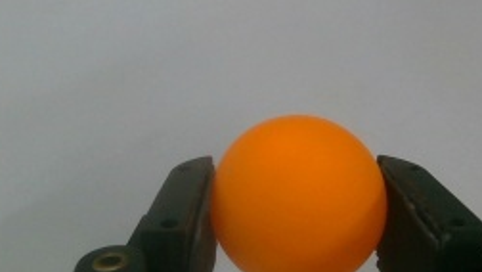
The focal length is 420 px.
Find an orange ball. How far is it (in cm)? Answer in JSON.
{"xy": [297, 213], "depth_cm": 6.9}
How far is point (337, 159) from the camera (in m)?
0.071
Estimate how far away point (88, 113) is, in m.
0.204
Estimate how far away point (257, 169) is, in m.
0.071
